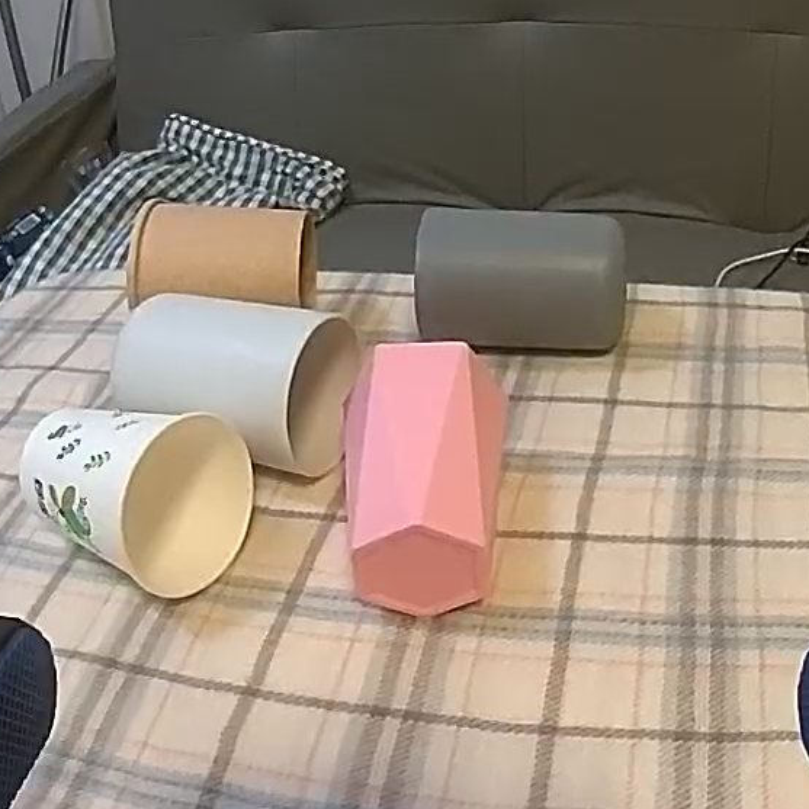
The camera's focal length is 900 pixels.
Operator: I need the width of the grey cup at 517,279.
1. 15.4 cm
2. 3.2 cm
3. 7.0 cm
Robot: 3
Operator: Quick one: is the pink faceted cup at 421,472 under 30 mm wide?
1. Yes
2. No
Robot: 2
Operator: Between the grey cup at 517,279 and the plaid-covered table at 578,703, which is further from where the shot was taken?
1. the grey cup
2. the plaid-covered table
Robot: 1
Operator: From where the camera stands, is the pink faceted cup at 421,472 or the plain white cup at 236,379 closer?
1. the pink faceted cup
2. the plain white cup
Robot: 1
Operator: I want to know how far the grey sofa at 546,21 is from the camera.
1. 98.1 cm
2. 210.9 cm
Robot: 1
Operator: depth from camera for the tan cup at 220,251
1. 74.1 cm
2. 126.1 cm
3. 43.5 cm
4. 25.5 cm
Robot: 3
